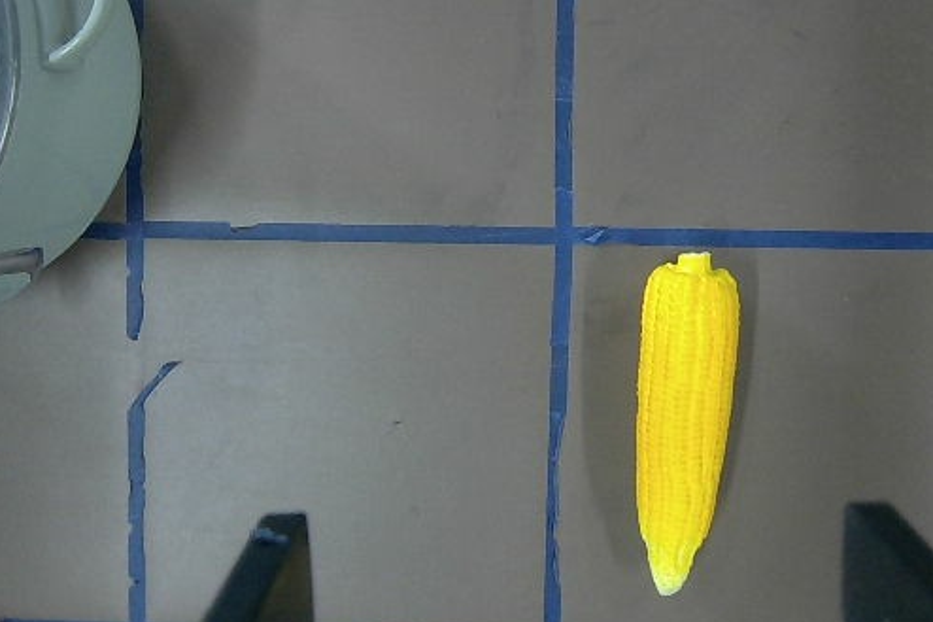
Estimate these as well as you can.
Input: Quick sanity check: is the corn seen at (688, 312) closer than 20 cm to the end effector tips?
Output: No.
